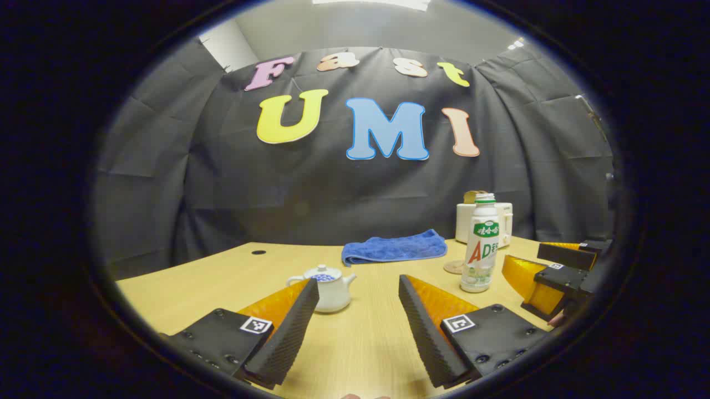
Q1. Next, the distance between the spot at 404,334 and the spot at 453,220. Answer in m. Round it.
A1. The distance separating the spot at 404,334 and the spot at 453,220 is roughly 0.67 m.

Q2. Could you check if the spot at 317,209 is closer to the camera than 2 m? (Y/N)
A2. Y

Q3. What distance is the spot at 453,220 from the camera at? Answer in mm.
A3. In camera coordinates, the spot at 453,220 has a depth of 719 mm.

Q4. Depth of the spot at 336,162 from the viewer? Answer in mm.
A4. Measured from the camera, the spot at 336,162 is 684 mm away.

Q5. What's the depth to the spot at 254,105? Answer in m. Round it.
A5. Relative to the camera, the spot at 254,105 sits at a depth of 0.65 m.

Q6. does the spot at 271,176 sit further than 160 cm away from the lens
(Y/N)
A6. N

